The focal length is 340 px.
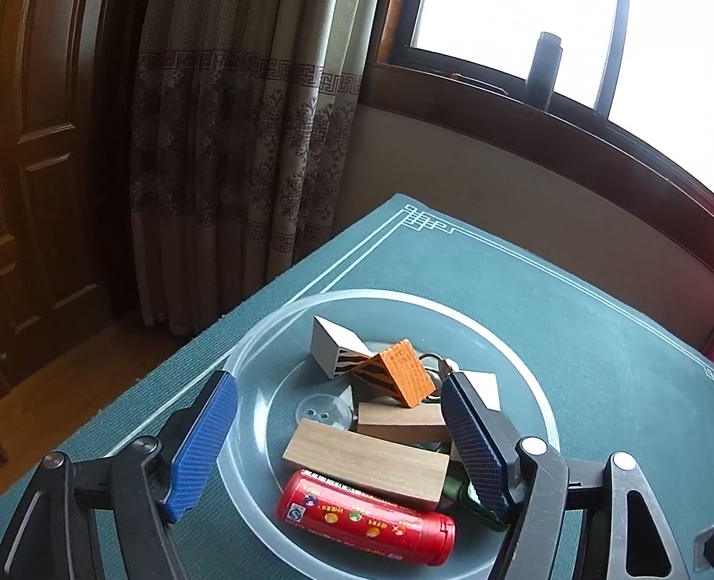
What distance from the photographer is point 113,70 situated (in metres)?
0.625

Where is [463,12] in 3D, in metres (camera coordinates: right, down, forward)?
(0.276, -0.673, 0.601)

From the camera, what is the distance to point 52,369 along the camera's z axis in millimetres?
801

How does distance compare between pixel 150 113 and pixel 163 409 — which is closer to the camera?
pixel 163 409

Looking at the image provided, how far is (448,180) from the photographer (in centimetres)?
72.3

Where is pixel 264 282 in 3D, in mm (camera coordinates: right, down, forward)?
(-251, -20, 906)

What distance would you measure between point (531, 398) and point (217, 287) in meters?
0.901

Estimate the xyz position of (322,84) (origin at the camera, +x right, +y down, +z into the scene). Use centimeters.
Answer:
(-6.8, -43.9, 63.6)

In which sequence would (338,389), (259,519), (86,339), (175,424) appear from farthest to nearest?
(86,339), (338,389), (259,519), (175,424)

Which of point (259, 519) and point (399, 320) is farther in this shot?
point (399, 320)

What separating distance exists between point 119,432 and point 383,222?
398 millimetres

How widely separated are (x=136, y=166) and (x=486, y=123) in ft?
2.833

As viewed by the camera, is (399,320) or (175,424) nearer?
(175,424)

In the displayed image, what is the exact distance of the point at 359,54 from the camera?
638 millimetres

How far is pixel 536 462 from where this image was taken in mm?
66

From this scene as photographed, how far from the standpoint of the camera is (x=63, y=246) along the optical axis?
742mm

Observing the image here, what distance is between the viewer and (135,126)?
2.172 ft

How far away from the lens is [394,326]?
0.926ft

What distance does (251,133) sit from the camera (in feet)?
2.332

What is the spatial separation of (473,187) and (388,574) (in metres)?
0.722

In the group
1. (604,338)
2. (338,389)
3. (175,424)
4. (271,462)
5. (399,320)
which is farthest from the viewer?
(604,338)

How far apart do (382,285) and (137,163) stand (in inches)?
30.70

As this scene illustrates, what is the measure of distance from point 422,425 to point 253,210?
723 millimetres
